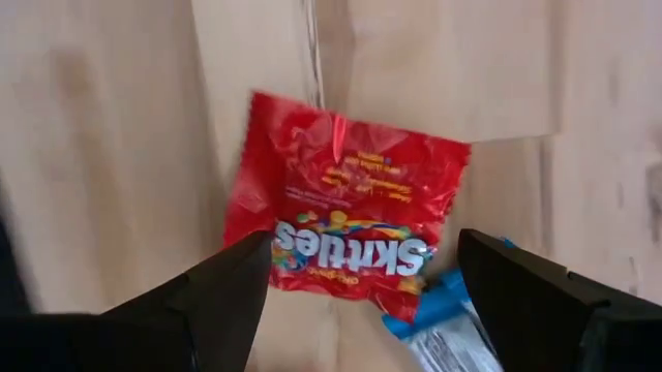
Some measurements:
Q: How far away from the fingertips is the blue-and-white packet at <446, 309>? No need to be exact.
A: Approx. 2 in.
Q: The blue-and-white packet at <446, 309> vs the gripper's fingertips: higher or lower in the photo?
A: Lower.
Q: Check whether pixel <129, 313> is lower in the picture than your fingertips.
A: Yes.
